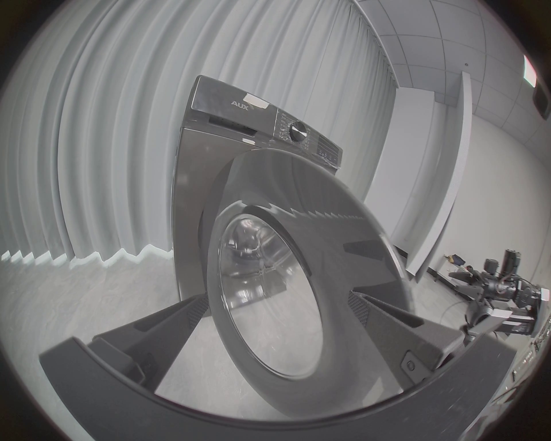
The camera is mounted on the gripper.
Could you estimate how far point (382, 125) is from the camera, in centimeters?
About 171.2 cm from the camera.
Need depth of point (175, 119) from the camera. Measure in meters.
Point (175, 119) sits about 0.544 m away.
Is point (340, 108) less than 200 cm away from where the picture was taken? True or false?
true
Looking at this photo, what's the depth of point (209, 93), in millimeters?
Maybe 239 mm.
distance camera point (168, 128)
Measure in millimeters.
That's 550 mm.
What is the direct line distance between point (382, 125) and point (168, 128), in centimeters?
Approximately 264.0 cm.
